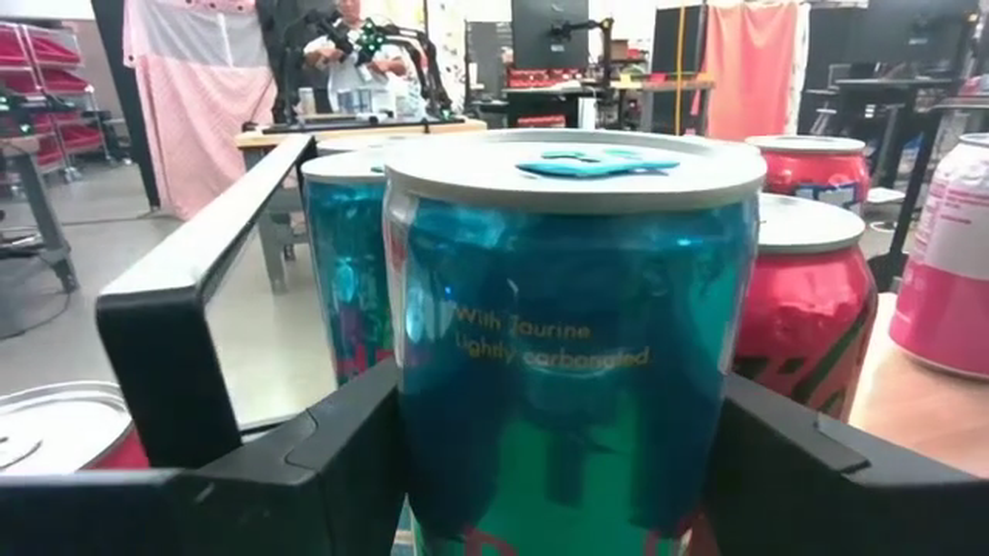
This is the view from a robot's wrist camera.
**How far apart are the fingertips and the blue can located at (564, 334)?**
roughly 5.0 centimeters

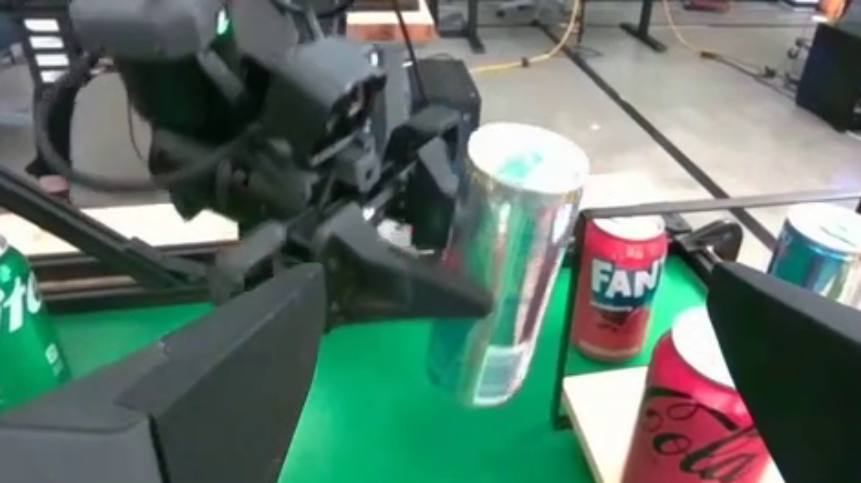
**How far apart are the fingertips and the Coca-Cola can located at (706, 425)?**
roughly 19.7 centimeters

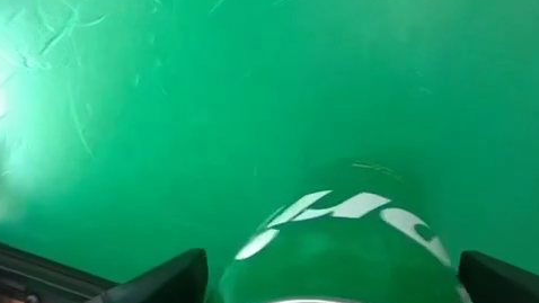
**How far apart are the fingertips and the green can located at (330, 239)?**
roughly 4.2 centimeters

